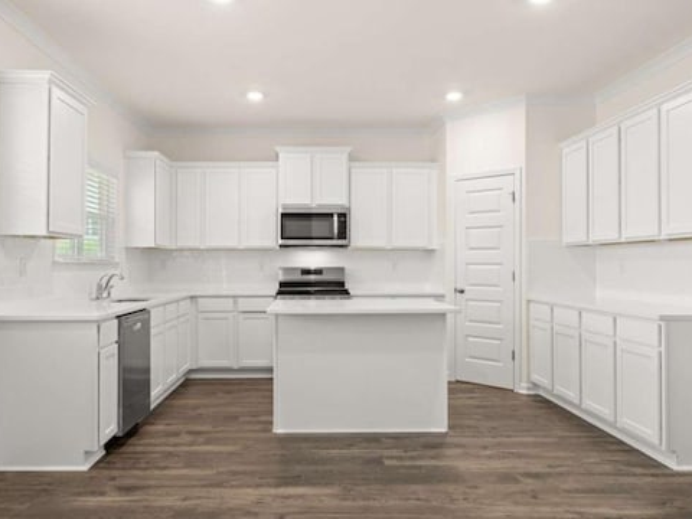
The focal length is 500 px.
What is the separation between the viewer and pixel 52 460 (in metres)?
2.94

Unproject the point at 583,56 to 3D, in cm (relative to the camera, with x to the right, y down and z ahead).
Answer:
(187, -160, 408)

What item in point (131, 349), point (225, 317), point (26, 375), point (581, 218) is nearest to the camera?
point (26, 375)

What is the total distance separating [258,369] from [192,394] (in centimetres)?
94

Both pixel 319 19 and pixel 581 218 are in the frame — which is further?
pixel 581 218

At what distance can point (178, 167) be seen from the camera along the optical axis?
225 inches

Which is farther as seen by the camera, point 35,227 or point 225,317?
point 225,317

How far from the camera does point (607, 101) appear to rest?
490 cm

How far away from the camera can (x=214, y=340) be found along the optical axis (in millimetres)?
5436

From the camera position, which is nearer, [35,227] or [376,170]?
[35,227]

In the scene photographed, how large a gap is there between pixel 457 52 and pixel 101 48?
8.86 feet

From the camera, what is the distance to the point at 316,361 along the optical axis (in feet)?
12.1

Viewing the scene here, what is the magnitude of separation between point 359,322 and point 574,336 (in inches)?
70.0

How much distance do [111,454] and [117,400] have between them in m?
0.35

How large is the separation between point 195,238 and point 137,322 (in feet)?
7.27

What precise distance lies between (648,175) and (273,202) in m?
3.64

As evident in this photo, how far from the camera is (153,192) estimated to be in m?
5.26

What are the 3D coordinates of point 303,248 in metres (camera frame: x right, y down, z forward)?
(-0.52, -0.13, 6.05)

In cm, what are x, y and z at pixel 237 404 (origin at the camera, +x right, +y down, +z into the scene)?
(-98, 130, 442)

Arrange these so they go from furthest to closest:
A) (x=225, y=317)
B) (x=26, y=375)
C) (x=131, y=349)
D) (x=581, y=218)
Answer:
(x=225, y=317) → (x=581, y=218) → (x=131, y=349) → (x=26, y=375)

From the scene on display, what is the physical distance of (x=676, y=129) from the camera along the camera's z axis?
3462mm

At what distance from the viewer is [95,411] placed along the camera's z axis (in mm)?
2994

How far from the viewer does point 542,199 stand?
16.5 feet
